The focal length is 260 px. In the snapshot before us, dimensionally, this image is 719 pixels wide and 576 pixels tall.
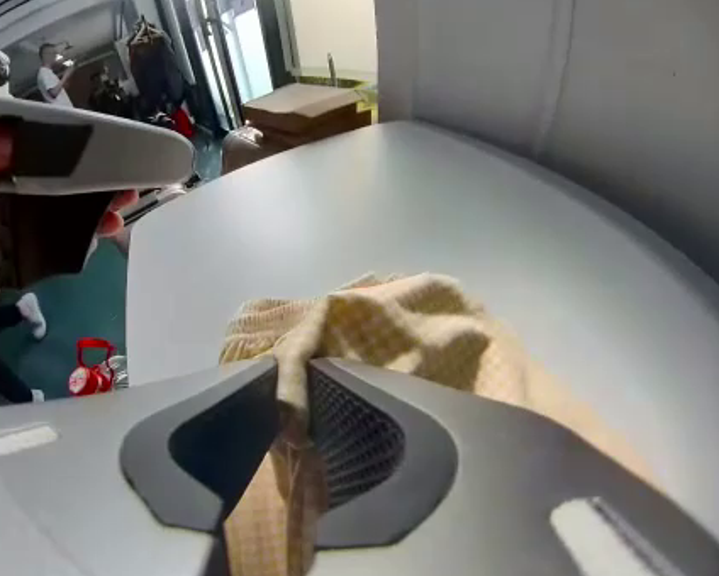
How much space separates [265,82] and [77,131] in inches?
68.88

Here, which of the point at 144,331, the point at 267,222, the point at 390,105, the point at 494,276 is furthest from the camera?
the point at 390,105

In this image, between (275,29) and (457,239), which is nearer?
(457,239)

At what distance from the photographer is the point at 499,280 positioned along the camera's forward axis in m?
0.238

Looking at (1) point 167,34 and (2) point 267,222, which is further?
(1) point 167,34

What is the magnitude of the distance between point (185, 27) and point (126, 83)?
39.39 inches

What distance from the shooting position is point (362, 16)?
0.606 metres

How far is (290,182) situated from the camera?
1.120 ft

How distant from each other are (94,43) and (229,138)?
3479mm

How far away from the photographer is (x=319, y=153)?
1.321ft

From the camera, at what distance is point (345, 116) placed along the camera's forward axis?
48.6 cm

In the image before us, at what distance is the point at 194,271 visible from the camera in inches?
9.11

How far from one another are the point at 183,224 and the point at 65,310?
5.517ft

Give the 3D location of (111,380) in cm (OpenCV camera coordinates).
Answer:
(-50.2, 23.0, 38.5)

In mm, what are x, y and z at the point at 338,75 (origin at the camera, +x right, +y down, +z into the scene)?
(-47, -885, 849)

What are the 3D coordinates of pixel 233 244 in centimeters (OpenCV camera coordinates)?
(-13.9, -4.5, 25.7)

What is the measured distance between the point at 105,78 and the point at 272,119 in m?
3.340

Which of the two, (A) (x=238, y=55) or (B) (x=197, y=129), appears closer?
(A) (x=238, y=55)

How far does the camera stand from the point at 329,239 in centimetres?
26.7

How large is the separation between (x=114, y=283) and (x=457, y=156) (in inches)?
70.58

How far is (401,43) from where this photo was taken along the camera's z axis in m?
0.396

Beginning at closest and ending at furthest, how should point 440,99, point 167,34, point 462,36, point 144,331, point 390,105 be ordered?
point 144,331, point 462,36, point 440,99, point 390,105, point 167,34

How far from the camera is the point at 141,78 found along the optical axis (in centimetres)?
137.1
